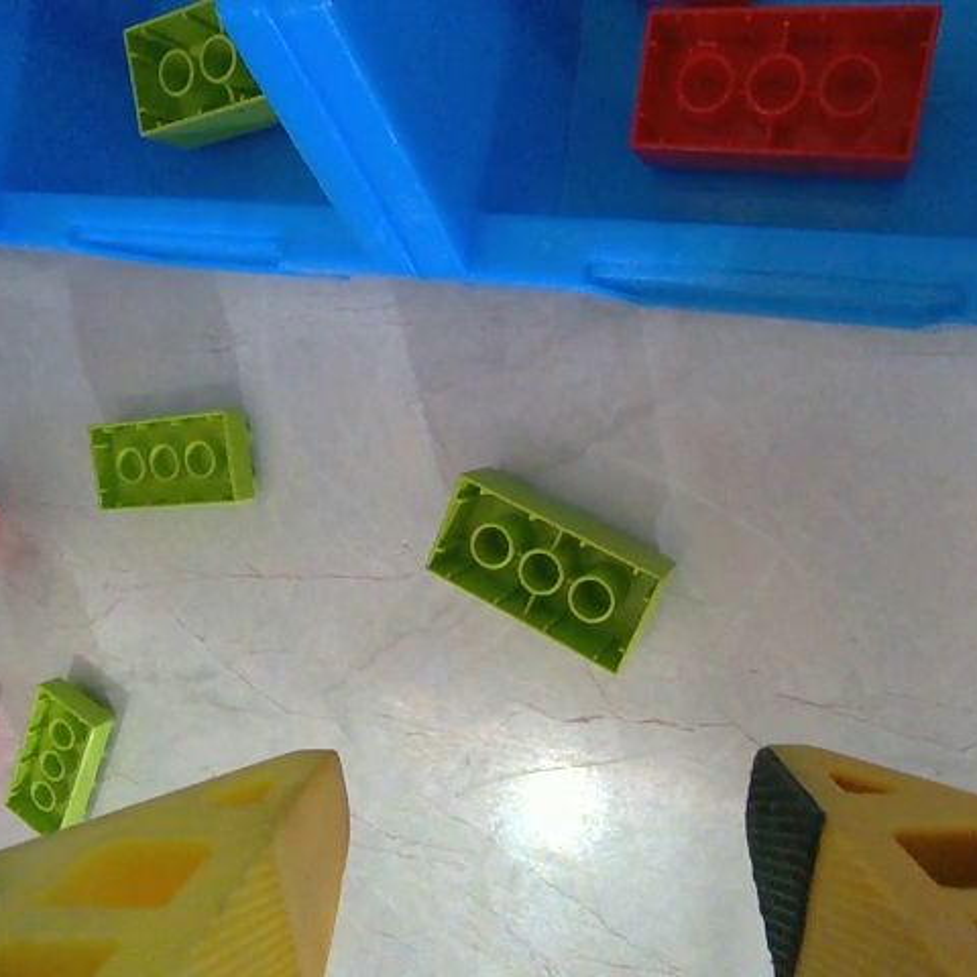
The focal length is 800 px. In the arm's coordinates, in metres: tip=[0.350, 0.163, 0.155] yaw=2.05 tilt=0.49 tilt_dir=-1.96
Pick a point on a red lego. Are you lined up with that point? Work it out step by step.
Red lego: at (778, 90)
Spot straight below the gripper: (711, 568)
Error right in the picture ≈ 0.019 m
Error up in the picture ≈ 0.117 m
Picture right, in the arm's axes = (cos(yaw), sin(yaw)) = (cos(2.05), sin(2.05)) = (-0.461, 0.887)
Picture up, in the arm's axes = (-sin(yaw), cos(yaw)) = (-0.887, -0.461)
Move = error right × picture right + error up × picture up = 0.019 × (-0.461, 0.887) + 0.117 × (-0.887, -0.461) = (-0.113, -0.037) m
Target = tip + move = (0.350, 0.163) + (-0.113, -0.037) = (0.237, 0.126) m
Length of the move = √((-0.113)² + (-0.037)²) = 0.119 m
Lined up (within 0.02 m)? 0.119 ≥ 0.02, so no
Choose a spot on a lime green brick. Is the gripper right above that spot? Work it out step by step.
Lime green brick: at (68, 733)
Spot straight below the gripper: (711, 568)
Error right in the picture ≈ -0.256 m
Error up in the picture ≈ -0.081 m
Picture right, in the arm's axes = (cos(yaw), sin(yaw)) = (cos(2.05), sin(2.05)) = (-0.461, 0.887)
Picture up, in the arm's axes = (-sin(yaw), cos(yaw)) = (-0.887, -0.461)
Move = error right × picture right + error up × picture up = -0.256 × (-0.461, 0.887) + (-0.081) × (-0.887, -0.461) = (0.190, -0.190) m
Target = tip + move = (0.350, 0.163) + (0.190, -0.190) = (0.540, -0.027) m
Length of the move = √(0.190² + (-0.190)²) = 0.269 m
Lined up (within 0.02 m)? 0.269 ≥ 0.02, so no
